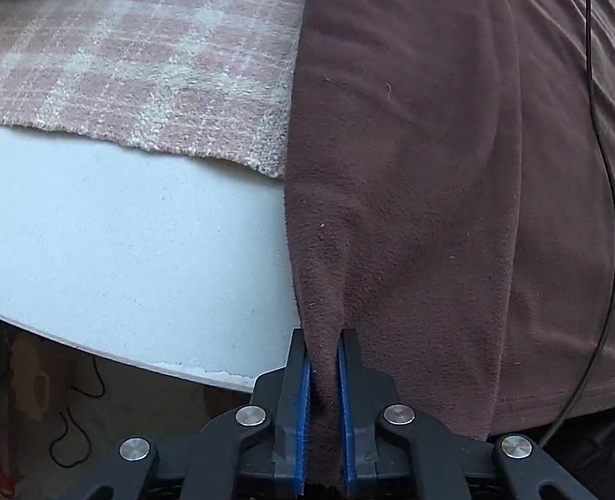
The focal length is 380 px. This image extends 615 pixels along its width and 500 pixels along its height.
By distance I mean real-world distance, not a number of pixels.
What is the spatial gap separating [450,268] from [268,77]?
0.382ft

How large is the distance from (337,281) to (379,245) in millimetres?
22

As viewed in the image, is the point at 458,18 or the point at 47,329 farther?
the point at 458,18

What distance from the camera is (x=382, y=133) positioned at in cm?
15.0

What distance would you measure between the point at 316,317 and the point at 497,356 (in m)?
0.078

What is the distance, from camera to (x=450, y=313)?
0.140 m

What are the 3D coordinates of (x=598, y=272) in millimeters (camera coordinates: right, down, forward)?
(163, 14, 168)

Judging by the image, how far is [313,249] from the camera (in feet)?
0.435

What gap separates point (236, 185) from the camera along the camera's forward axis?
0.150 m

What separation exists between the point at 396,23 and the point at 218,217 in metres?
0.132

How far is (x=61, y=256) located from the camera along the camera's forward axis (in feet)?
0.433

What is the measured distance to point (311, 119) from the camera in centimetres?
14.6

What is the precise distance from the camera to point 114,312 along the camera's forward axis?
13.2cm

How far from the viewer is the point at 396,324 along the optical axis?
13.7 centimetres

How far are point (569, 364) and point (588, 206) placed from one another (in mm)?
92

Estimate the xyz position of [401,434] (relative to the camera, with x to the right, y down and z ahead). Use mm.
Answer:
(20, 41, 75)

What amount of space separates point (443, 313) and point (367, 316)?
0.031 meters

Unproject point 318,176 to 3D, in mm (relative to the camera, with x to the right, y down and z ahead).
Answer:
(4, -27, 140)

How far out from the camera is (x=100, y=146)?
145 millimetres
